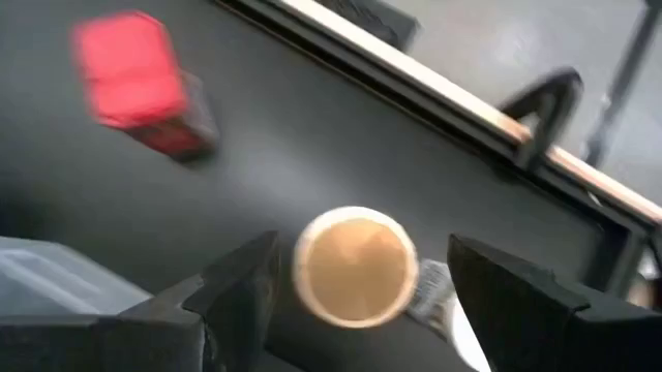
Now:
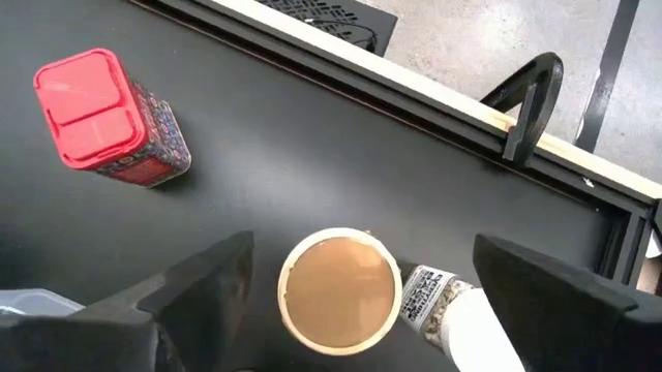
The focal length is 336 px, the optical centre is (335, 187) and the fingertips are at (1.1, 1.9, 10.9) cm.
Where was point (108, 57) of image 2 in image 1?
[150, 23]
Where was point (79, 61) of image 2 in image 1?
[122, 23]
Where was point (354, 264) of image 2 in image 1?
[372, 244]
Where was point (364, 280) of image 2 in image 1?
[380, 261]
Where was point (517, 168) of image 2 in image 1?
[527, 177]
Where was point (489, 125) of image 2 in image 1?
[503, 131]
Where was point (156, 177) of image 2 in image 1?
[179, 146]
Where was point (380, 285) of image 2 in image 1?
[394, 267]
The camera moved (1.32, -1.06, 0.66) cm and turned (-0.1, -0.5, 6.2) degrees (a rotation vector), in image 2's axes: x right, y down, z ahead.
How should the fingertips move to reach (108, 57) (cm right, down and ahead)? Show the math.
In image 1: (150, 23)
Lens distortion: small
Corrected for the turn = (150, 23) rotated by (0.1, 0.5, -6.2) degrees = (137, 44)
Parallax in x = 137 − 108 = 29 px
Pixels from centre = 137 − 335 = -198 px
Depth = (focal length × move right − pixels from centre × move ahead) / parallax = (336 × 1.32 − (-198) × 0.66) / 29 = (443.52 − (-130.68)) / 29 = 574.2 / 29 = 19.8 cm
Right of the camera ≈ -13.6 cm
Down from the camera ≈ -7.8 cm
From the fingertips = (right, down, depth) − fingertips = (-13.6, -7.8, 19.8) − (1.1, 1.9, 10.9) = (-14.7, -9.7, 8.9) cm
Between the fingers? no
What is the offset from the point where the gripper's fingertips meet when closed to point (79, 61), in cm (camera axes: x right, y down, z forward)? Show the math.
In image 1: (122, 23)
Lens distortion: small
Corrected for the turn = (122, 23) rotated by (0.1, 0.5, -6.2) degrees = (110, 47)
Parallax in x = 110 − 79 = 31 px
Pixels from centre = 110 − 335 = -225 px
Depth = (focal length × move right − pixels from centre × move ahead) / parallax = (336 × 1.32 − (-225) × 0.66) / 31 = (443.52 − (-148.5)) / 31 = 592.02 / 31 = 19.1 cm
Right of the camera ≈ -14.8 cm
Down from the camera ≈ -7.3 cm
From the fingertips = (right, down, depth) − fingertips = (-14.8, -7.3, 19.1) − (1.1, 1.9, 10.9) = (-15.9, -9.2, 8.2) cm
Between the fingers? no
